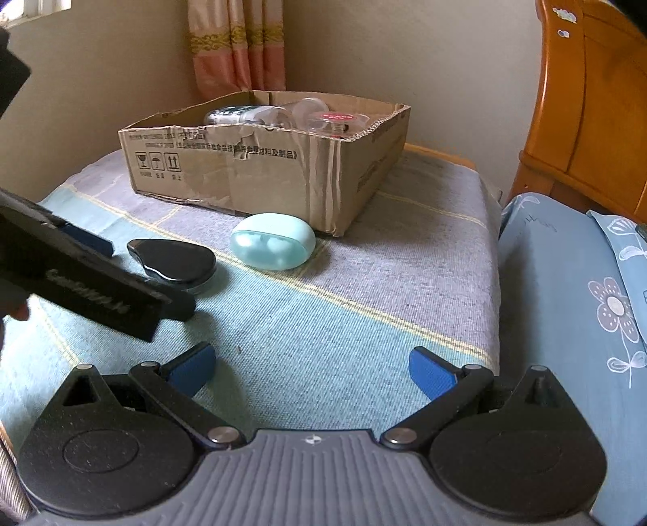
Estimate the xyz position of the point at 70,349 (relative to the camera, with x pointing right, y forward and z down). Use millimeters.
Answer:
(-158, 144, 47)

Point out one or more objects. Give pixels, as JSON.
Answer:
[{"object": "floral pillow", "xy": [628, 251]}]

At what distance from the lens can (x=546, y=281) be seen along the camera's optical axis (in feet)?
1.158

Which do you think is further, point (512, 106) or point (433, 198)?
point (512, 106)

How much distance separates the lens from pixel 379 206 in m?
0.271

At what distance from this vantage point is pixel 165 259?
0.190 meters

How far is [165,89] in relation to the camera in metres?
0.616

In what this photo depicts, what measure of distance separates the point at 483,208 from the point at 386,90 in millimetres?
691

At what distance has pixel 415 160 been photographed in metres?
0.367

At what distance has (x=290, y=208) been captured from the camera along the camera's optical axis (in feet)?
0.722

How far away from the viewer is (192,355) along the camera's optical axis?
0.368 feet

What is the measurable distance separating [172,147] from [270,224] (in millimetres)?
124

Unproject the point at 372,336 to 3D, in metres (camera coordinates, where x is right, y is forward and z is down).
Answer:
(0.034, 0.166, 0.033)

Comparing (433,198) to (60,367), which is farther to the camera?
(433,198)

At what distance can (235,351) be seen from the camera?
0.155 meters

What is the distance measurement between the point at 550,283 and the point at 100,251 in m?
0.549

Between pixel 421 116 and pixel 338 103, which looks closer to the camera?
pixel 338 103

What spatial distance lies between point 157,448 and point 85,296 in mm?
74
